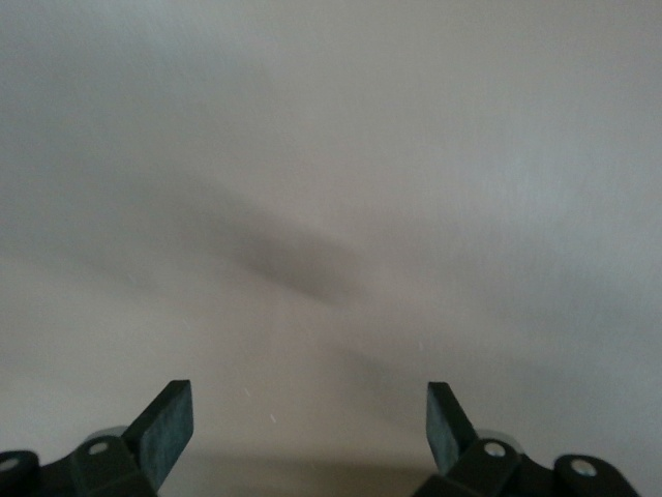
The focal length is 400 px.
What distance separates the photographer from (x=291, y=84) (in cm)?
20.8

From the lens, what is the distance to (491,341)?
24.6cm

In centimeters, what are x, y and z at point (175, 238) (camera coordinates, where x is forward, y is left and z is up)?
(23.4, 9.3, 0.8)

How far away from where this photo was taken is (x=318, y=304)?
24.3 centimetres

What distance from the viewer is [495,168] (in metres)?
0.217

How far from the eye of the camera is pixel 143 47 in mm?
206

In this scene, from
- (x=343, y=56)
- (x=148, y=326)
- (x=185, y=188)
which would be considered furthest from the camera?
(x=148, y=326)

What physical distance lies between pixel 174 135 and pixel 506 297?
0.692 ft

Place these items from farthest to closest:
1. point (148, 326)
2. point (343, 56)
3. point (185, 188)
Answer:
point (148, 326) → point (185, 188) → point (343, 56)

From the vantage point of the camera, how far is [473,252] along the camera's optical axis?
0.755ft

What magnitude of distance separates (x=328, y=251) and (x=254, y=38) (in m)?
0.118

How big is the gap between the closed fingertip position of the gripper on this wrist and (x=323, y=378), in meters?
0.094

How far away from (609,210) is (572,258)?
0.032 meters

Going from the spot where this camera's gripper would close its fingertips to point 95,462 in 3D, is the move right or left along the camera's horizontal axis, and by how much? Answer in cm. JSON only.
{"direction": "left", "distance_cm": 4.9}

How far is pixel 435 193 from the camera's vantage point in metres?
0.222

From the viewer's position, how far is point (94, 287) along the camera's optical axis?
244 millimetres

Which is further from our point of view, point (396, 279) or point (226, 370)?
point (226, 370)

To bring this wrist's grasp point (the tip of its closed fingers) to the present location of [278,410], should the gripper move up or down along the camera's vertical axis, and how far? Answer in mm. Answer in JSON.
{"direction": "down", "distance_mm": 42}

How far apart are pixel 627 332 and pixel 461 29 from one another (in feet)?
0.661

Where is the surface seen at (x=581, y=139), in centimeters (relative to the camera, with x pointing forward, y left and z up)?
(21.1, -13.1, 6.0)

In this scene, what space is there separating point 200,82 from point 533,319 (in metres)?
0.233

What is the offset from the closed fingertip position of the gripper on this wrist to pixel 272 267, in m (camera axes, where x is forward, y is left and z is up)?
(0.073, 0.026, 0.054)

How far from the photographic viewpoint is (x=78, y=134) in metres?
0.219

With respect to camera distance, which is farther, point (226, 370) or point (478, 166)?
point (226, 370)

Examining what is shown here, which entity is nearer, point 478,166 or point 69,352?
point 478,166

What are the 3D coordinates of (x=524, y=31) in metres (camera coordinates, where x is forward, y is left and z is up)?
(0.198, -0.095, 0.110)

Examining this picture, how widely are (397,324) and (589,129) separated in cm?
14.9
